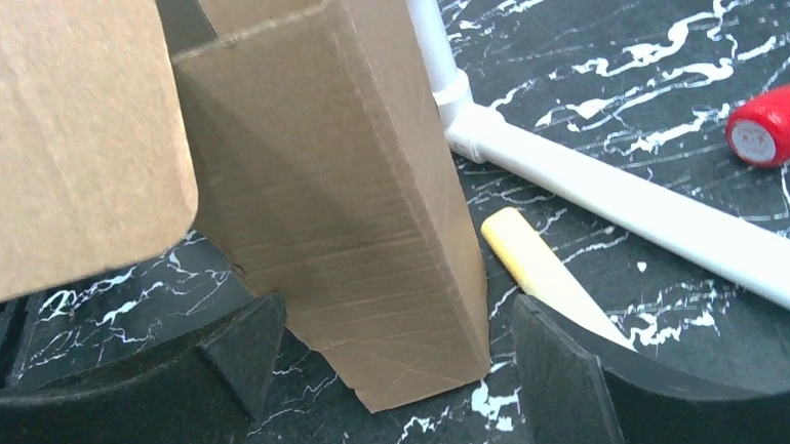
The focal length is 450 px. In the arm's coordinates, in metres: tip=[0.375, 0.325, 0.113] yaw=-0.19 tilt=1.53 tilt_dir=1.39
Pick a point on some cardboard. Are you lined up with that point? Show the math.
Cardboard: at (89, 194)
Spot straight below the gripper: (409, 325)
Error right in the picture: about -0.024 m
Error up in the picture: about -0.024 m (measured in the arm's xy plane; from this camera angle, the point appears above the landing spot)
Picture right, in the arm's axes = (cos(yaw), sin(yaw)) = (cos(-0.19), sin(-0.19)) = (0.982, -0.189)
Picture up, in the arm's axes = (-sin(yaw), cos(yaw)) = (0.189, 0.982)
Move = error right * picture right + error up * picture up = -0.024 * (0.982, -0.189) + (-0.024) * (0.189, 0.982) = (-0.028, -0.019) m
Goal = tip + move = (0.375, 0.325) + (-0.028, -0.019) = (0.347, 0.306) m
Distance to move = sqrt((-0.028)^2 + (-0.019)^2) = 0.034 m
Lined up (within 0.02 m)? 0.034 >= 0.02, so no
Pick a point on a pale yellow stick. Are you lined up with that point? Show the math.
Pale yellow stick: at (543, 276)
Spot straight below the gripper: (409, 325)
Error right in the picture: about 0.053 m
Error up in the picture: about 0.045 m
Picture right, in the arm's axes = (cos(yaw), sin(yaw)) = (cos(-0.19), sin(-0.19)) = (0.982, -0.189)
Picture up, in the arm's axes = (-sin(yaw), cos(yaw)) = (0.189, 0.982)
Move = error right * picture right + error up * picture up = 0.053 * (0.982, -0.189) + 0.045 * (0.189, 0.982) = (0.061, 0.034) m
Goal = tip + move = (0.375, 0.325) + (0.061, 0.034) = (0.436, 0.359) m
Distance to move = sqrt(0.061^2 + 0.034^2) = 0.070 m
Lined up (within 0.02 m)? 0.070 >= 0.02, so no
